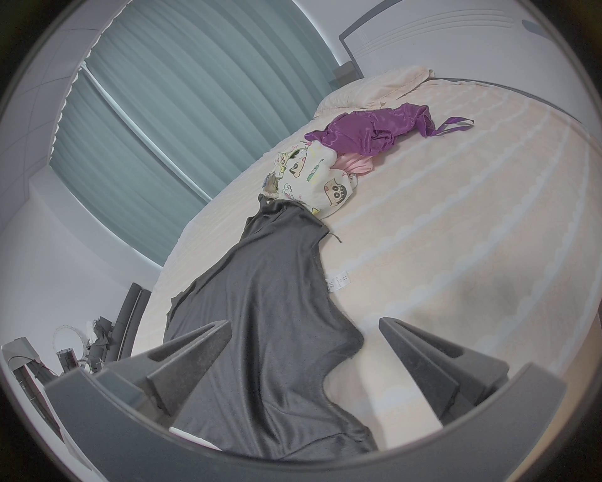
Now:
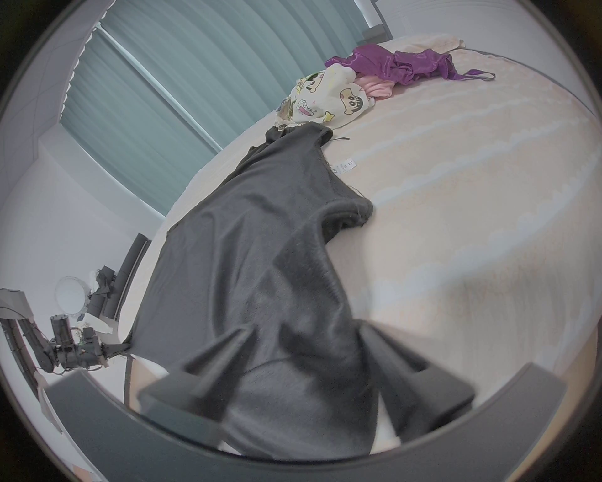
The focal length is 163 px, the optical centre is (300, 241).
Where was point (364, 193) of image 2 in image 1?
[355, 318]
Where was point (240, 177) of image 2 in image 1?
[238, 262]
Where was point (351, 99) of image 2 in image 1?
[335, 189]
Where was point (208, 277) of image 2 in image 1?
[231, 374]
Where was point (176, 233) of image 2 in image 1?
[182, 306]
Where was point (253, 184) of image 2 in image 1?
[254, 278]
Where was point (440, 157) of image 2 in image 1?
[419, 277]
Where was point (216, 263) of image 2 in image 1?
[237, 364]
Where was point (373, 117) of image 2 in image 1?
[357, 206]
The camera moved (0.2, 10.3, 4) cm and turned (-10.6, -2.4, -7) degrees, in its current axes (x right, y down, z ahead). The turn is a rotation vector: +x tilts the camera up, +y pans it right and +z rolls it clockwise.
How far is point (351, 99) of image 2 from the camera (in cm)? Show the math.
Match in image 1: (335, 189)
Lens distortion: too large to triangulate
Depth ≈ 20.2 cm
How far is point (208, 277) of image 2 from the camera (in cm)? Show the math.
Match in image 1: (231, 374)
Lens distortion: too large to triangulate
Depth ≈ 19.5 cm
